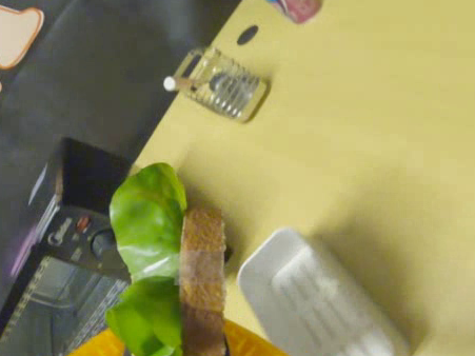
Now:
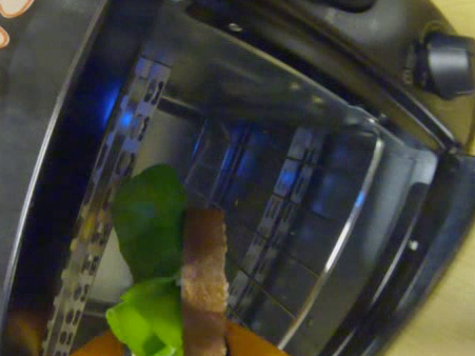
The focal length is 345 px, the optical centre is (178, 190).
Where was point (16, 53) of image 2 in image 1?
[6, 97]
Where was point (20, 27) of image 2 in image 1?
[10, 77]
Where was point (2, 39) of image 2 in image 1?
out of view
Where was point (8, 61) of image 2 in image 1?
[0, 104]
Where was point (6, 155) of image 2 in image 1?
out of view
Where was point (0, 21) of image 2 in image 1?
out of view
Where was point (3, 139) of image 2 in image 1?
out of view
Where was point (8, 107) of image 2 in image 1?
out of view
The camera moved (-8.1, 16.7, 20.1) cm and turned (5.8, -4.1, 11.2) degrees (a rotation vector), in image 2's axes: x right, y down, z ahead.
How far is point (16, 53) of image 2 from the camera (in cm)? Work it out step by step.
In image 1: (6, 97)
Lens distortion: too large to triangulate
Estimated depth ~ 46.7 cm
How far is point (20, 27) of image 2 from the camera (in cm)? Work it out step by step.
In image 1: (10, 77)
Lens distortion: too large to triangulate
Estimated depth ~ 45.4 cm
